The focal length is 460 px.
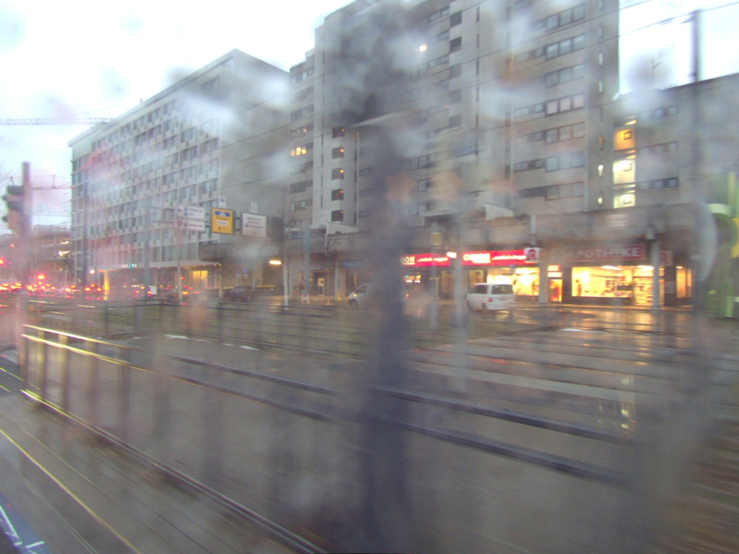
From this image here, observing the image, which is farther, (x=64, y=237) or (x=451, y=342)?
(x=64, y=237)

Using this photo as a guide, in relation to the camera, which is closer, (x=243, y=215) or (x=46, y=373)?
(x=46, y=373)

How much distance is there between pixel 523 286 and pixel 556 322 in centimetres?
2609

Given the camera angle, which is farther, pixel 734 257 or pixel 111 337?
pixel 734 257

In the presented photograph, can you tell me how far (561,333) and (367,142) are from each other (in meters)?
14.5

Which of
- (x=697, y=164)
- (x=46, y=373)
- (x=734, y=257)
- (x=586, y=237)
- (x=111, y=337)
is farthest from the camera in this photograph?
(x=586, y=237)

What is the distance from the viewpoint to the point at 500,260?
3669 centimetres

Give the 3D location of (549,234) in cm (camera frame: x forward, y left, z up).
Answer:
(3270, -1272, 288)

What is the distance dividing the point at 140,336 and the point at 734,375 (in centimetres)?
1296

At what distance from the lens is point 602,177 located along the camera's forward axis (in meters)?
47.3

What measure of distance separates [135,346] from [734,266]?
3063 cm

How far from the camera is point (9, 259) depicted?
55159 millimetres

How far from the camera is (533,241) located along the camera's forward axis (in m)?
33.4

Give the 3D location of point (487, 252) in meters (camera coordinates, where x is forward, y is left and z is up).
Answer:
(43.22, -11.00, 2.23)

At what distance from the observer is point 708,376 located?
7.61 metres

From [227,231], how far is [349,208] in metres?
28.5

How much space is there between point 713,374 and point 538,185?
4159 cm

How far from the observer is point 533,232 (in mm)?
33549

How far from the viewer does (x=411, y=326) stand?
16.7 m

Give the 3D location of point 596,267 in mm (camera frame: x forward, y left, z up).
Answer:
(38493, -18872, 752)

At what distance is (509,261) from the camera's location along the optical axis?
1425 inches

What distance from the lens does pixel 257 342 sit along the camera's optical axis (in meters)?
11.6

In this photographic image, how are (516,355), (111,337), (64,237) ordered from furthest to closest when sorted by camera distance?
(64,237) > (111,337) > (516,355)
